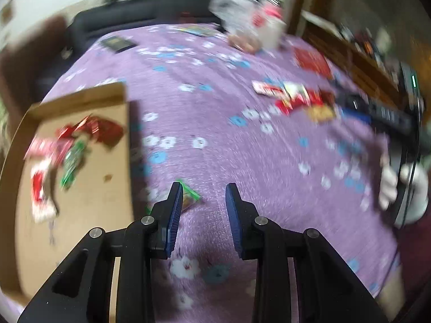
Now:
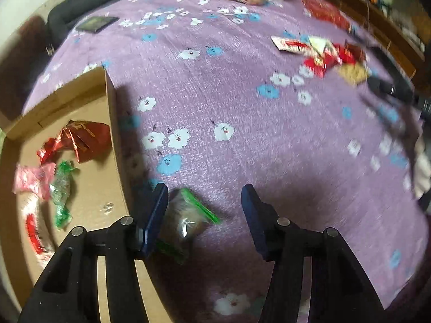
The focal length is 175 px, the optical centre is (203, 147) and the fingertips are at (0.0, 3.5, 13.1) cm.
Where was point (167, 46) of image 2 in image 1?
[171, 78]
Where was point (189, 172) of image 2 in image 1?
[170, 164]
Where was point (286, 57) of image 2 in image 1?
[261, 98]
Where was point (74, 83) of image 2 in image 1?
[99, 89]
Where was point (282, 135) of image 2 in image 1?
[241, 151]
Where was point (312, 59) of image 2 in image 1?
[282, 101]
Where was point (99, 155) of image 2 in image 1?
[109, 143]
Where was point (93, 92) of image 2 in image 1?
[111, 99]
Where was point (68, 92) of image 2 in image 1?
[92, 94]
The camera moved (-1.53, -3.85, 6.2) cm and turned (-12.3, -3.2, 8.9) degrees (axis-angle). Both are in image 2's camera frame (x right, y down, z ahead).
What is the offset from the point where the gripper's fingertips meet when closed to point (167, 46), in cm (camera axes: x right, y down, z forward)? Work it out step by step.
Match in image 1: (171, 78)
Lens distortion: too large to triangulate
Depth by eye ~ 21.4 cm
Right of the camera ~ -5.2 cm
Down from the camera ~ -14.2 cm
Offset = (right, down, depth) - fingertips = (-5.2, -14.2, 21.4) - (0.0, 3.5, 13.1) = (-5.2, -17.7, 8.3) cm
Between the fingers? no
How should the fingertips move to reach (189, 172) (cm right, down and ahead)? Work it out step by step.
Match in image 1: (170, 164)
Lens distortion: small
Without the rotation = (170, 164) rotated by (12.3, 3.2, -8.9) degrees = (180, 131)
Parallax in y = 131 - 172 = -41 px
Pixels from centre = 131 - 147 = -16 px
Depth = (focal length * move down - pixels from centre * move ahead) / parallax = (175 * (-3.85) - (-16) * 6.2) / (-41) = (-673.75 - (-99.2)) / (-41) = -574.55 / (-41) = 14.0 cm
Right of the camera = (x - centre x) * depth / focal length = (189 - 203) * 14.0 / 175 = -1.1 cm
Down from the camera = (y - centre y) * depth / focal length = (172 - 147) * 14.0 / 175 = 2.0 cm
Offset = (right, down, depth) - fingertips = (-1.1, 2.0, 14.0) - (0.0, 3.5, 13.1) = (-1.1, -1.5, 0.9) cm
Between the fingers? maybe
